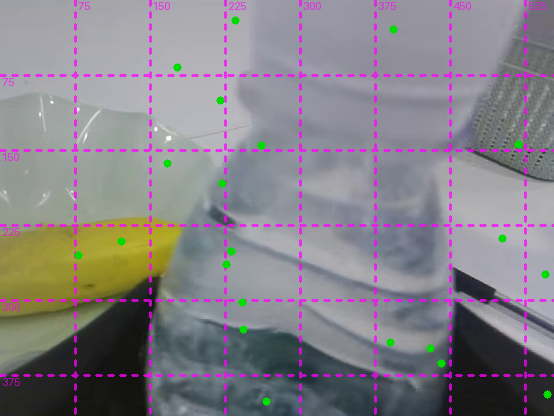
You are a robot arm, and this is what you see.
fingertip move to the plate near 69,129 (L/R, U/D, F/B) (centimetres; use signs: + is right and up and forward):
-14, 1, 17
